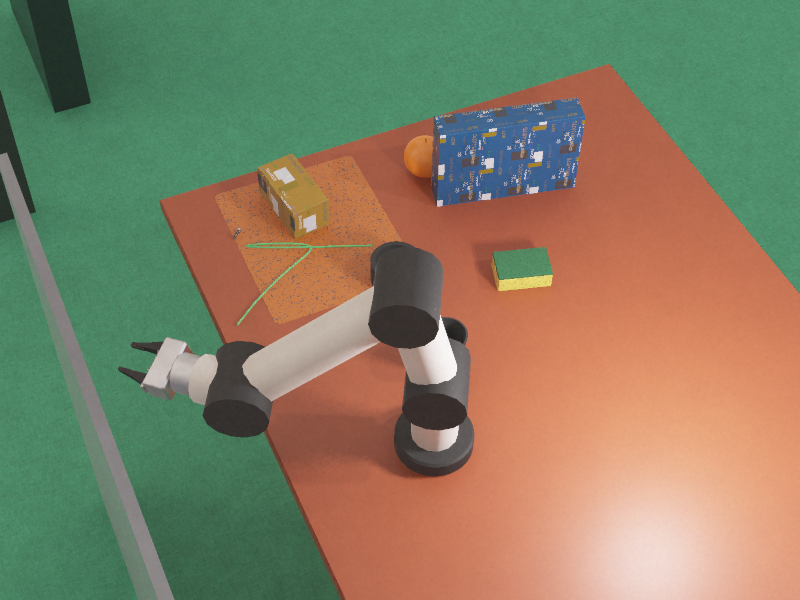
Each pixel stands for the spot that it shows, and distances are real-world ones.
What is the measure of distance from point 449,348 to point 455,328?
265mm

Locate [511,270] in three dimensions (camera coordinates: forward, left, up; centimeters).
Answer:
(239.3, -20.0, 5.3)

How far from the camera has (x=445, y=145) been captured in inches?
95.25

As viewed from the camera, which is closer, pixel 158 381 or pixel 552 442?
pixel 158 381

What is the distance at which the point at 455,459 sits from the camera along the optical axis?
2.142m

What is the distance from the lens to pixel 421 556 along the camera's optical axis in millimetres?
2069

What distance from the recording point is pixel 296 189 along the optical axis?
2.472 metres

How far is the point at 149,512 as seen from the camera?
10.356ft

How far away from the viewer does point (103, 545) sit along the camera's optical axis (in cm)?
310.0

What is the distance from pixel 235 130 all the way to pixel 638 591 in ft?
7.651

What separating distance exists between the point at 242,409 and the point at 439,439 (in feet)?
1.122

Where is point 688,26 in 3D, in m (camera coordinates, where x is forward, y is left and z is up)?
(4.316, -0.932, 0.883)

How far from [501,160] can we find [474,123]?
100mm

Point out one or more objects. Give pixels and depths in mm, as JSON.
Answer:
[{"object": "sponge", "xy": [522, 268], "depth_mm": 2396}]

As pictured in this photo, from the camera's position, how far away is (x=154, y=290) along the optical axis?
358.9cm

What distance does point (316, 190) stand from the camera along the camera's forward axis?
2.471m

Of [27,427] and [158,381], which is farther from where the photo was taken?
[27,427]

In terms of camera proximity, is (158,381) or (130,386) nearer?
(158,381)
